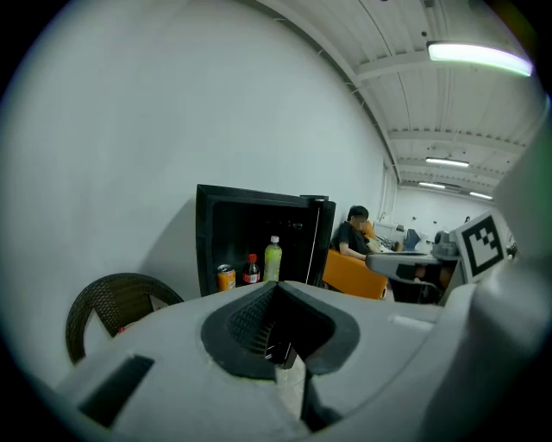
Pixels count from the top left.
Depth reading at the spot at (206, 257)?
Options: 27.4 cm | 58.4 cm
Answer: 27.4 cm
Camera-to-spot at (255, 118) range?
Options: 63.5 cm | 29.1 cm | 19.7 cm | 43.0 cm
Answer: 63.5 cm
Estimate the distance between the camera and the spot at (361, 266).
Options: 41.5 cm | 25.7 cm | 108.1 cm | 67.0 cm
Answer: 108.1 cm
